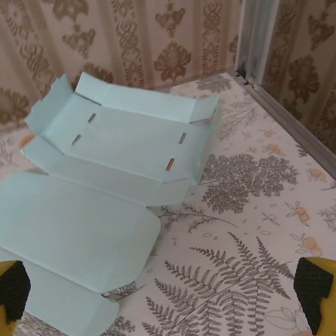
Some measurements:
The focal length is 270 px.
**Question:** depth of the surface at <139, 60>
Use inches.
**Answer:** 17.7 inches.

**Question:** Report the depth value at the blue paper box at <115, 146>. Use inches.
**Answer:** 15.0 inches.

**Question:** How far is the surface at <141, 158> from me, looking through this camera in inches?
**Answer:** 14.3 inches.

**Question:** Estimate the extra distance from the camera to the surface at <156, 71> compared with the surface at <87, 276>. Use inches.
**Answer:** 8.3 inches.

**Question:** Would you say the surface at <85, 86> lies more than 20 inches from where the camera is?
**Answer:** No.

